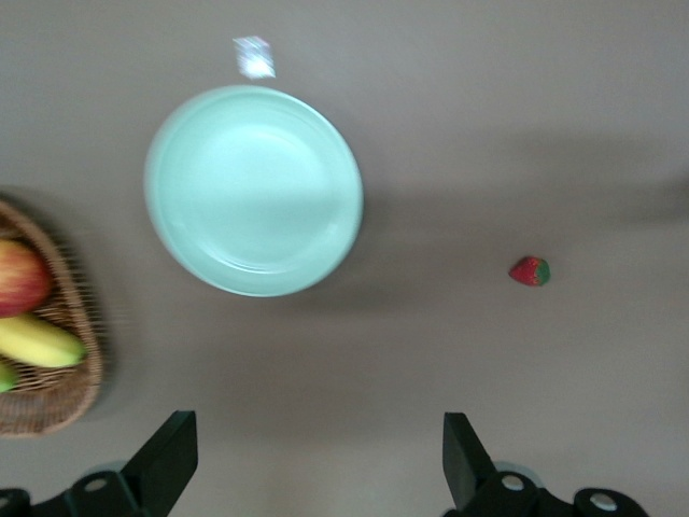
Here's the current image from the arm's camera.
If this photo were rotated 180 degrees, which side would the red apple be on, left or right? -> right
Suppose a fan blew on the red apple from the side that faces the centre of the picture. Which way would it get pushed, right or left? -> left
